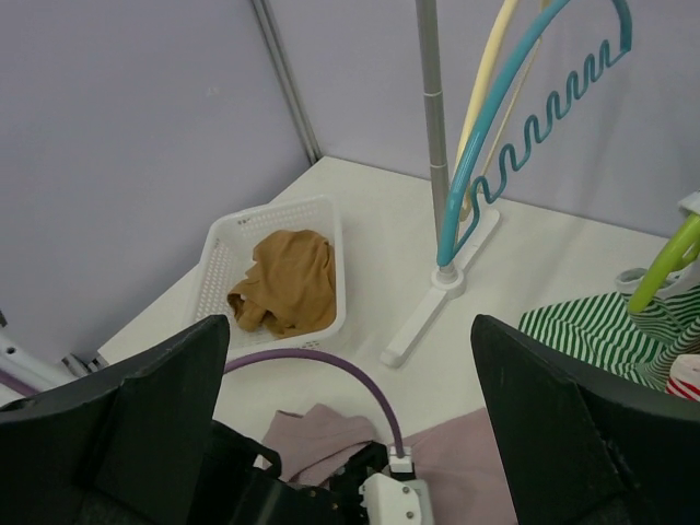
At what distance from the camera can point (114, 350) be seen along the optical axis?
0.82 m

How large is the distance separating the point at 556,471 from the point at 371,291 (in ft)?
2.24

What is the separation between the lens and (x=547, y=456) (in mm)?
92

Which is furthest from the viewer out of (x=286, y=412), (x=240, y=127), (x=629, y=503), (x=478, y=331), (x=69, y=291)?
(x=240, y=127)

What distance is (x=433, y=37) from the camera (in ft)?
1.43

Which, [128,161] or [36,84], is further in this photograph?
[128,161]

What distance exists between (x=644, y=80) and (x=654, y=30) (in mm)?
63

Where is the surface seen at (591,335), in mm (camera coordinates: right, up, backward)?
(334, -96, -600)

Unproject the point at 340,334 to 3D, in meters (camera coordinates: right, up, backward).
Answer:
(-0.023, -0.112, -0.720)

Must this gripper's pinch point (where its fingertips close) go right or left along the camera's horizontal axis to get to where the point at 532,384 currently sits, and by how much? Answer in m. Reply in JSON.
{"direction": "right", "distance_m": 0.043}

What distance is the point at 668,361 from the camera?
39.5 cm

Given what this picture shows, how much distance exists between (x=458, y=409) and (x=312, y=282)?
1.001 feet

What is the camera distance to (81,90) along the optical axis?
2.327ft

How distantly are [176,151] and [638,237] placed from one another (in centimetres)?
87.4

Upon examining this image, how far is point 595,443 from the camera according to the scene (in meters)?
0.07

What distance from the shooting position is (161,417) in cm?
9.6

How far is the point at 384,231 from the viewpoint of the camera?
87.5cm

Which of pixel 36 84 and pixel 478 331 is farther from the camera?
pixel 36 84

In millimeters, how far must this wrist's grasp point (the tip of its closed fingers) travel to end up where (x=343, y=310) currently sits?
474

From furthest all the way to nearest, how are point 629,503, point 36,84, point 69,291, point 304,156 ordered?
point 304,156
point 69,291
point 36,84
point 629,503

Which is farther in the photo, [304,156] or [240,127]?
[304,156]

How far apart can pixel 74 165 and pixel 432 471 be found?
0.76m

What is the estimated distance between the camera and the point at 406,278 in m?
0.77

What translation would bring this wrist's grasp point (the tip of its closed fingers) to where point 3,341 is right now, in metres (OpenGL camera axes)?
(-0.265, -0.037, -0.173)

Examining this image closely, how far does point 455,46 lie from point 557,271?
406 millimetres

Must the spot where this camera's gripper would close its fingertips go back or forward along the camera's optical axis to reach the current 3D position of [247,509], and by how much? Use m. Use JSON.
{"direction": "forward", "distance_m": 0.168}

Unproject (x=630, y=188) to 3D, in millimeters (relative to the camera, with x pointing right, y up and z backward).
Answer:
(442, 126, -678)
